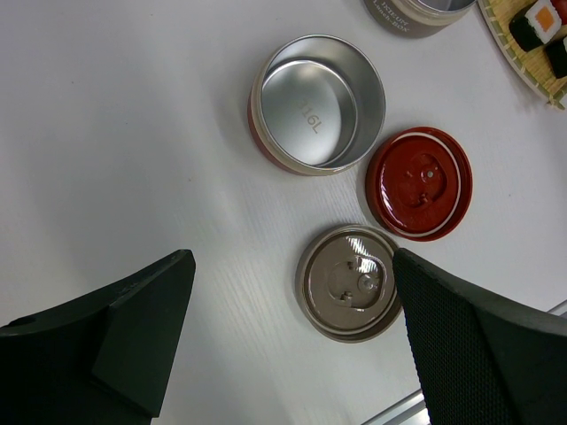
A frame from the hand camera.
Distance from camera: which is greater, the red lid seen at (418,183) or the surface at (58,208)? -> The red lid seen at (418,183) is the more distant one.
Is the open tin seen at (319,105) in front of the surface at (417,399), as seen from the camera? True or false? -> True.
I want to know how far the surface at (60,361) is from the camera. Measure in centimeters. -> It's 6.7 cm away.
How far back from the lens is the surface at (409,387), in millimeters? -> That's 373 mm.
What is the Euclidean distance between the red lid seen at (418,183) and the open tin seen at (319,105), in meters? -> The distance is about 0.133 m.
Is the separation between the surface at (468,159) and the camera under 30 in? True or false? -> True.
